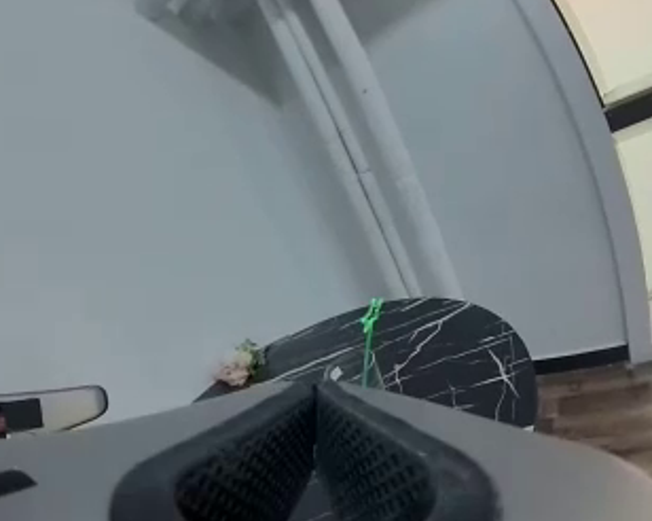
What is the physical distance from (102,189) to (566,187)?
149.2cm

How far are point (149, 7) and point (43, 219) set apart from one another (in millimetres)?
919

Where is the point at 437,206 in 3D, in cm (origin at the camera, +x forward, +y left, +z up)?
(123.7, -44.8, 21.1)

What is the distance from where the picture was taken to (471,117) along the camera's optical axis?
1.04m

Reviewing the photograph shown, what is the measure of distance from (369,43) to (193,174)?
858mm

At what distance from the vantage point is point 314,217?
4.787 feet

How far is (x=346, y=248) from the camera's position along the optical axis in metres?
1.53

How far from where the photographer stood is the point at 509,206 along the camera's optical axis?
1.10 meters

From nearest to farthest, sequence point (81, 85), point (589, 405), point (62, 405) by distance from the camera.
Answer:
point (62, 405)
point (81, 85)
point (589, 405)

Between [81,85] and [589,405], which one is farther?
[589,405]

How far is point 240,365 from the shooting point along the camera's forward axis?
2.804 ft

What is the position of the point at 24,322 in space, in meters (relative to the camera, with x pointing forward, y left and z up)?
(0.560, 0.677, -0.163)

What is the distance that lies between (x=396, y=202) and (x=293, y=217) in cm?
46.4

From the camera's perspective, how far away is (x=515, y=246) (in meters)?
1.15

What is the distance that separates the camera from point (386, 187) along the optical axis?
109.9 centimetres

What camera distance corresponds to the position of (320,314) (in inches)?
52.89

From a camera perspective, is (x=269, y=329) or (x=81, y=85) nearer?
(x=81, y=85)
